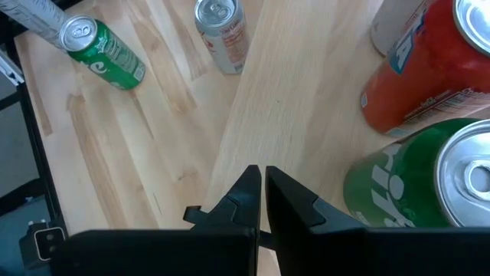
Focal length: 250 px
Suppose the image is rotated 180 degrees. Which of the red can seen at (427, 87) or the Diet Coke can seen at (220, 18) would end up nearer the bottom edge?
the Diet Coke can

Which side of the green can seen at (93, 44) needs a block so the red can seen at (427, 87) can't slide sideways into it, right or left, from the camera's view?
right

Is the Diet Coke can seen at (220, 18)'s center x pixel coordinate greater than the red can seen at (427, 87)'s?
no

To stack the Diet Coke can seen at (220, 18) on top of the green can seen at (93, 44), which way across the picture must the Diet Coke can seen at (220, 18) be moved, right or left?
left

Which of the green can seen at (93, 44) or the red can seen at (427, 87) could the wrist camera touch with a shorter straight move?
the red can

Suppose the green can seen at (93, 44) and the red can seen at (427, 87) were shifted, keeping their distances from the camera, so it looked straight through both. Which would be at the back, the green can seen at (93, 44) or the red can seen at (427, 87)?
the green can

